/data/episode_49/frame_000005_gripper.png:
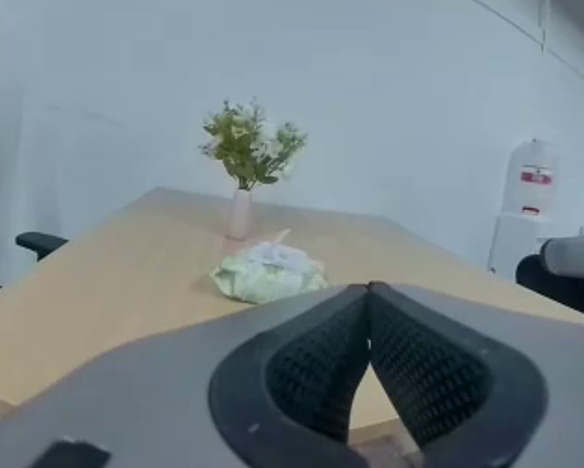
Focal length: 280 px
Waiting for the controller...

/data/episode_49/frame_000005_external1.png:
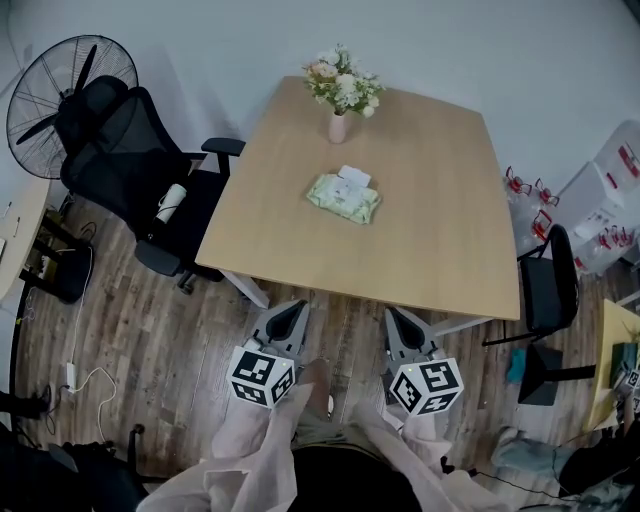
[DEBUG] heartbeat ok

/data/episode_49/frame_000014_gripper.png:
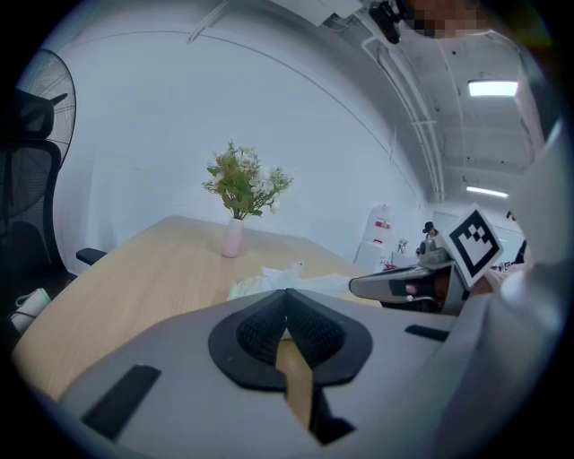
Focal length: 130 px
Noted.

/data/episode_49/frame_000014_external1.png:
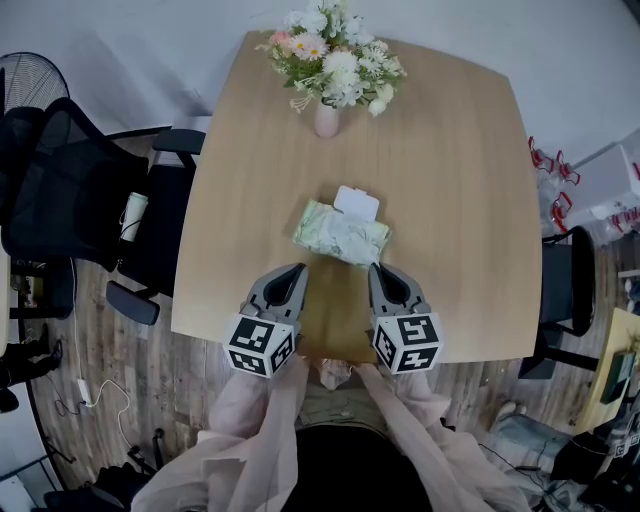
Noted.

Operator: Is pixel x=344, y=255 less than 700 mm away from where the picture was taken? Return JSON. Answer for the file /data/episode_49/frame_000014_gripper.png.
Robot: {"result": false}
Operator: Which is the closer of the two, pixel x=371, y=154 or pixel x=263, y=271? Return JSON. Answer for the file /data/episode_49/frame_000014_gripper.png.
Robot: {"result": "pixel x=263, y=271"}
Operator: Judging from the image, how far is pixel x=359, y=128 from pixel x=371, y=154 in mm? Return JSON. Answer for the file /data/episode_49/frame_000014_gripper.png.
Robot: {"result_mm": 351}
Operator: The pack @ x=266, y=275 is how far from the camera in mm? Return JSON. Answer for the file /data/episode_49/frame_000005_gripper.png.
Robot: {"result_mm": 448}
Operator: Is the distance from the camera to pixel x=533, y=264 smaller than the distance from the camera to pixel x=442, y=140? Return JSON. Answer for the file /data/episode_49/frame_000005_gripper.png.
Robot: {"result": true}
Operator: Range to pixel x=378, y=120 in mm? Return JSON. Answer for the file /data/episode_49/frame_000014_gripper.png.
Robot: {"result_mm": 1322}
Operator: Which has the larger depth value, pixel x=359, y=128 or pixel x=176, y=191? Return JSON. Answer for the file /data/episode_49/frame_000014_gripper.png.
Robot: {"result": "pixel x=359, y=128"}
